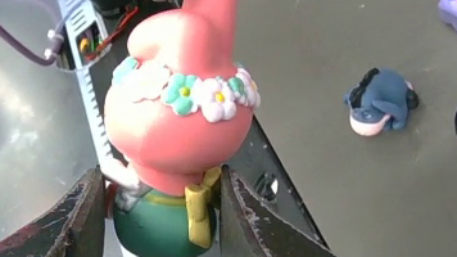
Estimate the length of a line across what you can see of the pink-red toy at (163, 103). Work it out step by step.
Actual size: about 3.6 cm
Endpoints: (112, 86), (247, 132)
Apparent size = sqrt((247 - 112)^2 + (132 - 86)^2) = 143 px
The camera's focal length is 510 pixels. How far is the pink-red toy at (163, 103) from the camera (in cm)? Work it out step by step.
Distance from the camera = focal length * actual size / apparent size = 510 * 3.6 / 143 = 12.8 cm
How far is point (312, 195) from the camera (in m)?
0.303
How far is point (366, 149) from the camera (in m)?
0.297
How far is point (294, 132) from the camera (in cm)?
33.0
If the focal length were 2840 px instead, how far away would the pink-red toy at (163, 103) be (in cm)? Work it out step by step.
Distance from the camera = focal length * actual size / apparent size = 2840 * 3.6 / 143 = 71.5 cm
